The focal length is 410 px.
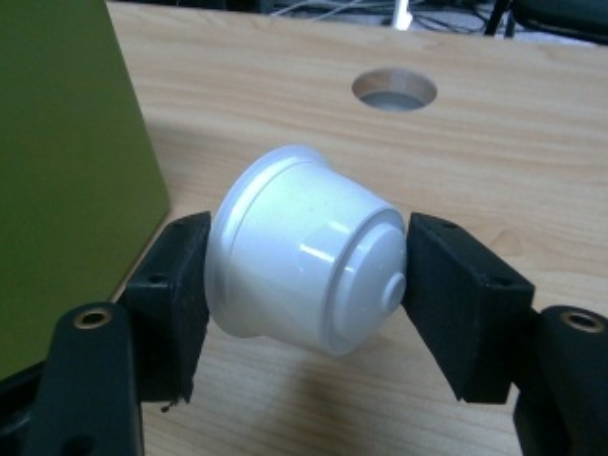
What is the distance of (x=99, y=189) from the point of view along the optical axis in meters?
0.135

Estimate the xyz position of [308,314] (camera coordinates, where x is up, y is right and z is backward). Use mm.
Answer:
(-17, 1, -83)

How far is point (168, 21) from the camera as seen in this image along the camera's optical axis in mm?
333

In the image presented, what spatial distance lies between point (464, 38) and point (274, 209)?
27.7 cm

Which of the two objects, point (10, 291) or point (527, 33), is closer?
point (10, 291)

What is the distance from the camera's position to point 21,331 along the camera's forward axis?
114mm

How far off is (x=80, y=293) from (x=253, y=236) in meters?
0.086

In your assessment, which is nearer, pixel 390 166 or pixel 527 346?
pixel 527 346

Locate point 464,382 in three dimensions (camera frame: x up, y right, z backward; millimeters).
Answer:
(-28, 29, -78)

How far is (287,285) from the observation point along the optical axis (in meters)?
0.084

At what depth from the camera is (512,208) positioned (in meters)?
0.190

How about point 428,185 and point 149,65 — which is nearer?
point 428,185

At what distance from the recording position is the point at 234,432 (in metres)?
0.125

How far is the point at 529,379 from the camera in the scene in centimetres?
7.3

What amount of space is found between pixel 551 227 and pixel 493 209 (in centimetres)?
2.3

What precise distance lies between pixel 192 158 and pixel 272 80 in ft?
0.288

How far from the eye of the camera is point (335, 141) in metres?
0.223

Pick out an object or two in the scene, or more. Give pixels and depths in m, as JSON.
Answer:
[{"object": "white capsule", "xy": [306, 251], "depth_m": 0.083}]
